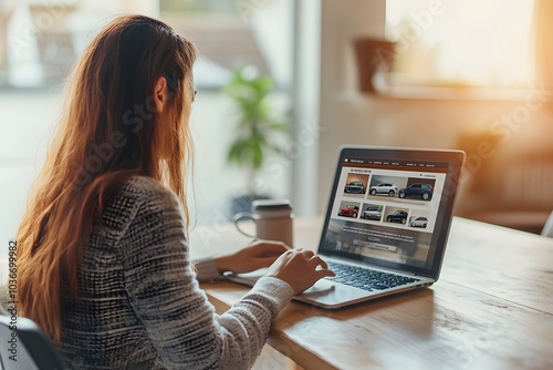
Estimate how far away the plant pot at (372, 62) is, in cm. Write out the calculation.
Opposite edges: (371, 37), (371, 92)
Actual size ≈ 30.3 cm
Size in pixels = 92 − 37 = 55 px
Focal length ≈ 650 px
Distance from the camera = focal length × actual size / size in pixels = 650 × 30.3 / 55 = 358.1 cm
